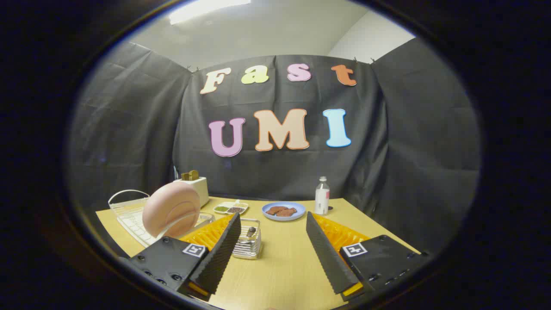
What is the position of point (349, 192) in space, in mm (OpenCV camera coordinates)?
(452, 237, 818)

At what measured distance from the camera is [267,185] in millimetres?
943

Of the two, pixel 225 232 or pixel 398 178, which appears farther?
pixel 398 178

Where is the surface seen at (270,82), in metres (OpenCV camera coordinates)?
(-0.073, -0.700, 0.951)

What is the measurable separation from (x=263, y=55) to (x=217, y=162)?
1.239m

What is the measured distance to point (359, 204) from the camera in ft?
2.550

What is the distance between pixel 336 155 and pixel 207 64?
68.21 inches

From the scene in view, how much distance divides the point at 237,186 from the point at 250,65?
1215mm

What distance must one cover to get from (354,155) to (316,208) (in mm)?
485

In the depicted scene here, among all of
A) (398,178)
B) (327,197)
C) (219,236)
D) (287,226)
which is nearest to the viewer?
(219,236)

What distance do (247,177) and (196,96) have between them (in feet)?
3.189

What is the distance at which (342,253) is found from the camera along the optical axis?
0.202 ft

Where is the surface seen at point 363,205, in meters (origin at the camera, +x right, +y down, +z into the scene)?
(0.554, 0.341, 0.766)

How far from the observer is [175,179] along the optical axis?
97.8cm

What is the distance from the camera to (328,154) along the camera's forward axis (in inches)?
34.16

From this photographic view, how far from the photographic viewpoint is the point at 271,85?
37.29 inches

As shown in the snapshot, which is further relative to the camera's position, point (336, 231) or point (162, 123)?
point (162, 123)

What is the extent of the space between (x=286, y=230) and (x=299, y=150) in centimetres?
60.0

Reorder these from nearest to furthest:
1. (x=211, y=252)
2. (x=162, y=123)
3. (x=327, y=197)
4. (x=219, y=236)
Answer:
(x=211, y=252) < (x=219, y=236) < (x=327, y=197) < (x=162, y=123)

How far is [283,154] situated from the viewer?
92.2cm

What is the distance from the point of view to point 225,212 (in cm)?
56.6

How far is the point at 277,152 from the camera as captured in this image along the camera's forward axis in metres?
0.928

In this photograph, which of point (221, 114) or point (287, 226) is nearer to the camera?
point (287, 226)
